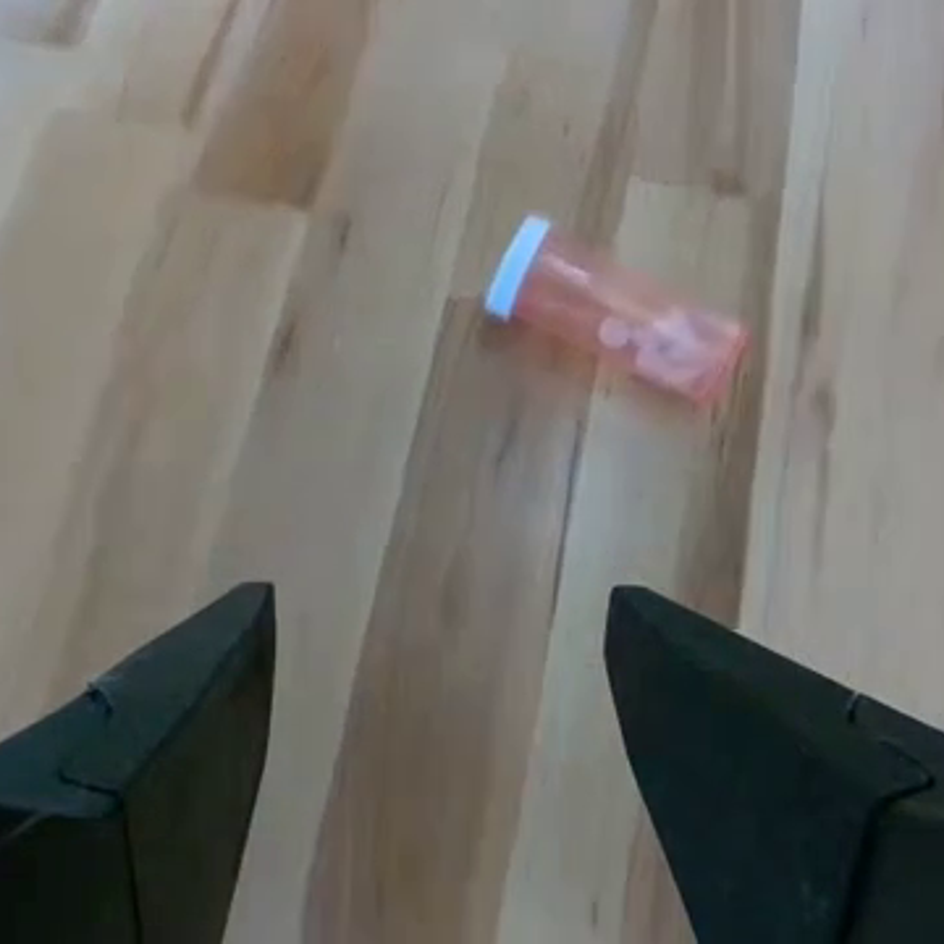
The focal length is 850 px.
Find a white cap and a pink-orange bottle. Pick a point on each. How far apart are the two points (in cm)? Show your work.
White cap: pixel (528, 237), depth: about 21.2 cm
Pink-orange bottle: pixel (565, 289), depth: about 21.9 cm
Offset across the image: about 1.6 cm
Depth offset = 21.9 - 21.2 = 0.7 cm
Total distance = sqrt(offset across the image^2 + depth offset^2) = sqrt(1.6^2 + 0.7^2) = 1.7 cm
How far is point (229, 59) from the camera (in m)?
0.27
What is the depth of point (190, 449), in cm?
22.3
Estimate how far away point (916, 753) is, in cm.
6.5
